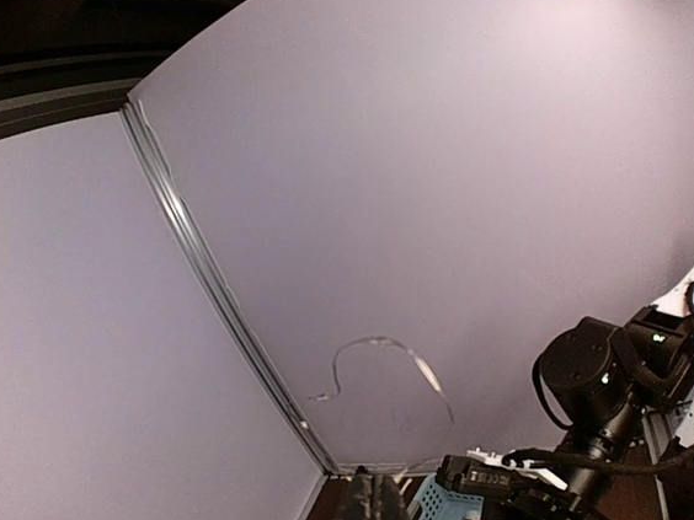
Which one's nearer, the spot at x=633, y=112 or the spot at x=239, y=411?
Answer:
spot at x=633, y=112
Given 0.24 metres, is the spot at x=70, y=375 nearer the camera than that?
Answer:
No.
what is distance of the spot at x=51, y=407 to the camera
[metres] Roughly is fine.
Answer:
0.48
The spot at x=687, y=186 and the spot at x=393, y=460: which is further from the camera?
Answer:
spot at x=393, y=460
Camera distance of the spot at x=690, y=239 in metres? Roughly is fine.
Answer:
0.47
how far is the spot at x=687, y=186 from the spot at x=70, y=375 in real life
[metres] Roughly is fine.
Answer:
0.96
